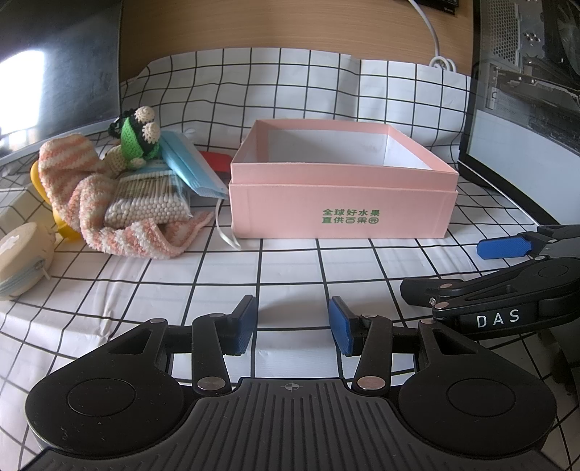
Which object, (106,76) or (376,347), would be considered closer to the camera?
(376,347)

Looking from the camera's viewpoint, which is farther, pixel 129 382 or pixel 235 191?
pixel 235 191

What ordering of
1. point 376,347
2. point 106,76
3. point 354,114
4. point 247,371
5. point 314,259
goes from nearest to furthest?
1. point 376,347
2. point 247,371
3. point 314,259
4. point 106,76
5. point 354,114

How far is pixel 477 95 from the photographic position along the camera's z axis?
1.045 feet

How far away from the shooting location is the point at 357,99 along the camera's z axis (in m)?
0.39

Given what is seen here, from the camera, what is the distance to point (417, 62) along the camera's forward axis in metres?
0.36

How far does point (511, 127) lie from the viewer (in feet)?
0.86

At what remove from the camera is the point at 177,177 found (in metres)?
0.25

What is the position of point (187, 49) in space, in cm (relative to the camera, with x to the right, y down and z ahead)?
(-18.2, -32.1, 35.5)

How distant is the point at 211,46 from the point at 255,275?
1.300 ft

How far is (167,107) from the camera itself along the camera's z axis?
366mm

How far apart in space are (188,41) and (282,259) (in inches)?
16.32

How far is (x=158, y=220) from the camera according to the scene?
0.710 ft

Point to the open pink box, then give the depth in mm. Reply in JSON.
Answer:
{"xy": [341, 203], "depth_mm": 236}

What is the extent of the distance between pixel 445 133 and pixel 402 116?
0.08 m

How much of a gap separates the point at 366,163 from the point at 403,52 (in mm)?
218

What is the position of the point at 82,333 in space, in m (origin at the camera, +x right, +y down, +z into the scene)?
(-0.149, 0.068, 0.139)

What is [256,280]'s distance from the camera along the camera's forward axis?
0.639 ft

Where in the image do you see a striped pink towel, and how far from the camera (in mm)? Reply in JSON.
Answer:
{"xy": [91, 203], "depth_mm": 201}
